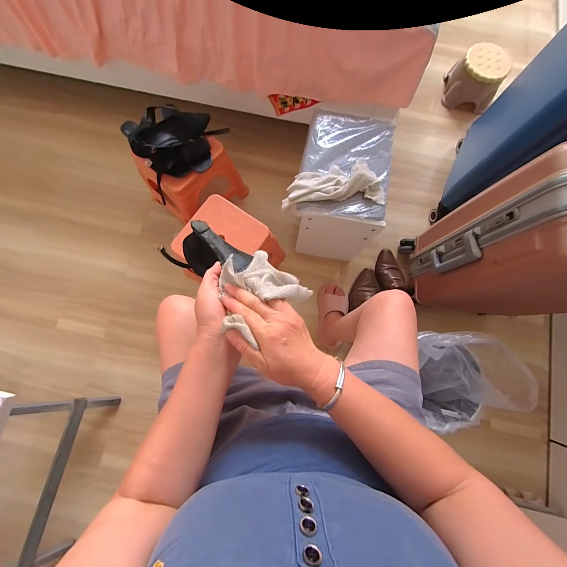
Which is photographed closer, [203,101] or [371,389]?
[371,389]

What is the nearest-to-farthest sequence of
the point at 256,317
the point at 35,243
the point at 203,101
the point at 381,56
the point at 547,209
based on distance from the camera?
the point at 256,317 < the point at 547,209 < the point at 381,56 < the point at 203,101 < the point at 35,243

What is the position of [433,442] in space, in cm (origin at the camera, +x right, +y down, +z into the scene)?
(15.3, 16.3, 26.0)

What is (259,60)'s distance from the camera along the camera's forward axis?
0.787 meters

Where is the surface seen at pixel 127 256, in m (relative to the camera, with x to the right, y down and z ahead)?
(-0.627, -0.109, 1.023)

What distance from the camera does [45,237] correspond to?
108.9cm

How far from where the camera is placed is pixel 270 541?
161mm

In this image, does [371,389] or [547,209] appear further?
[547,209]

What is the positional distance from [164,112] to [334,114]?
503mm

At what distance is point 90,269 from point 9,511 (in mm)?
980

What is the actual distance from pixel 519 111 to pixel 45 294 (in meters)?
1.805

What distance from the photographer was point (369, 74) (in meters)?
0.747

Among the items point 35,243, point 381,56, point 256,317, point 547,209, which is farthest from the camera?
point 35,243

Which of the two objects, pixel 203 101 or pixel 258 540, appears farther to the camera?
pixel 203 101

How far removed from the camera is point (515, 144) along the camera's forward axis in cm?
69.4

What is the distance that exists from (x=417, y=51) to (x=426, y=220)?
0.597m

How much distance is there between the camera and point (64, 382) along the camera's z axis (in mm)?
1099

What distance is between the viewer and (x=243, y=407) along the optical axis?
1.264 feet

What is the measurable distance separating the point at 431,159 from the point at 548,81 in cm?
63.2

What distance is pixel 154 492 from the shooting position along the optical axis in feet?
0.803

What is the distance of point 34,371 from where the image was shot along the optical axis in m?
1.062

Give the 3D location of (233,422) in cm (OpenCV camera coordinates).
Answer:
(-7.4, 20.5, 37.5)

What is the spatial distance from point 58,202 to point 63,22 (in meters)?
0.630
